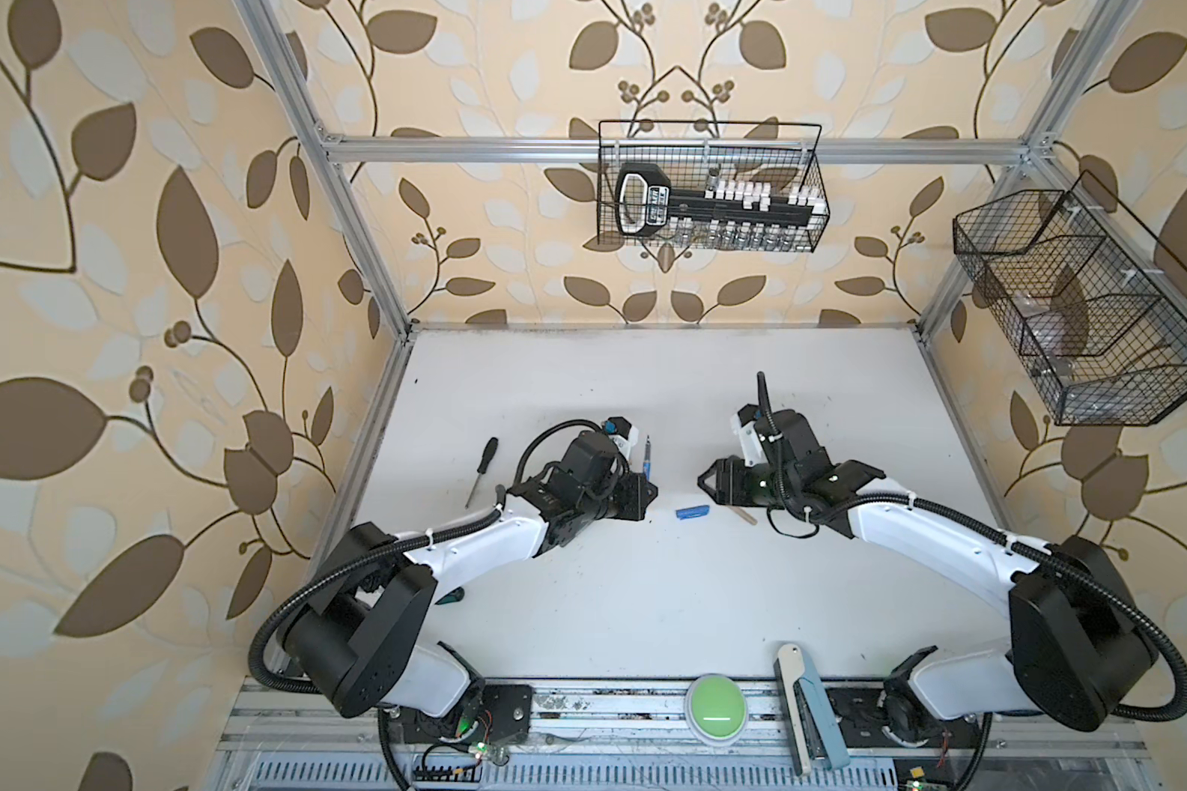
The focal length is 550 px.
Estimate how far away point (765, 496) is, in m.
0.740
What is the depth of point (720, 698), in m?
0.772
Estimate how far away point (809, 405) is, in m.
1.086
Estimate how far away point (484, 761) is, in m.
0.719
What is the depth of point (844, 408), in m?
1.087
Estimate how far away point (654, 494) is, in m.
0.859
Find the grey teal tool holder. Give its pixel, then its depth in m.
(811, 726), 0.719 m
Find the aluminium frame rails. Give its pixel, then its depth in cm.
(655, 722), 75.2 cm
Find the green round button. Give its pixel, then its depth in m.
(717, 711), 0.736 m
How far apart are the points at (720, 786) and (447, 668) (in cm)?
38.7
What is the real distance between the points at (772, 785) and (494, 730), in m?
0.369
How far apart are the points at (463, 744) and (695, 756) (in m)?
0.304
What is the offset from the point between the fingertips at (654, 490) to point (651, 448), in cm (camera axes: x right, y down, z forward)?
-0.4, -6.6, 0.1
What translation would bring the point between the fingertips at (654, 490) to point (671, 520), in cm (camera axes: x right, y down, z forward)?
3.2, 6.5, 6.4
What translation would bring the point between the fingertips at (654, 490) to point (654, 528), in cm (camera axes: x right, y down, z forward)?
0.3, 7.6, 5.9
